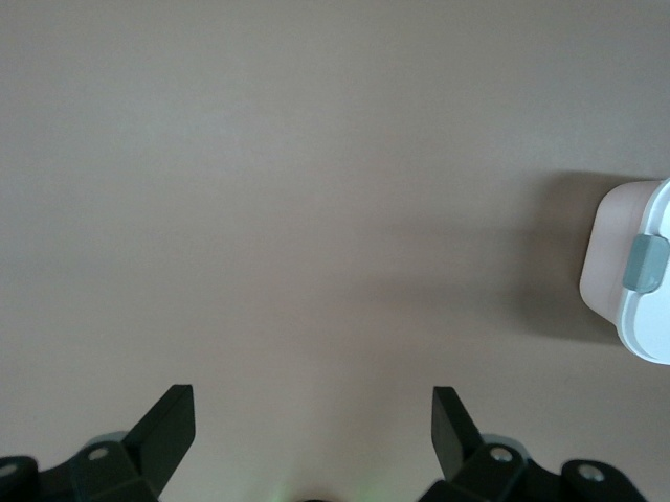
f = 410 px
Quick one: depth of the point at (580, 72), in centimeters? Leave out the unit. 56.2
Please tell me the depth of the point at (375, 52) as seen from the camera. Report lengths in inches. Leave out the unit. 22.1
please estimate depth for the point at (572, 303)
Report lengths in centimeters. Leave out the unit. 62.8
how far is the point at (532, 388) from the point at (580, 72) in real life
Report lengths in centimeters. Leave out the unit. 48.3
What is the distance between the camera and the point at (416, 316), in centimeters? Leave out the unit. 63.5
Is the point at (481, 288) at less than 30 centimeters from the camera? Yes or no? no
